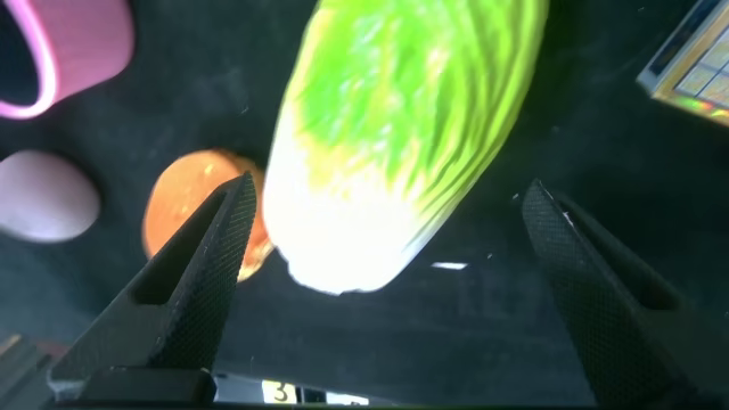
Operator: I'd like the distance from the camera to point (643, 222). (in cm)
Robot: 18.1
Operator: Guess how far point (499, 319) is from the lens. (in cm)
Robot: 25.2
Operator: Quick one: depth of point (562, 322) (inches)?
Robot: 9.3
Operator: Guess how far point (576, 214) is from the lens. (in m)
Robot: 0.102
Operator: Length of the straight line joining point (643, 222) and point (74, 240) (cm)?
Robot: 44.2
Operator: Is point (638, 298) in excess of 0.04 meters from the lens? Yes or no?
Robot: Yes.
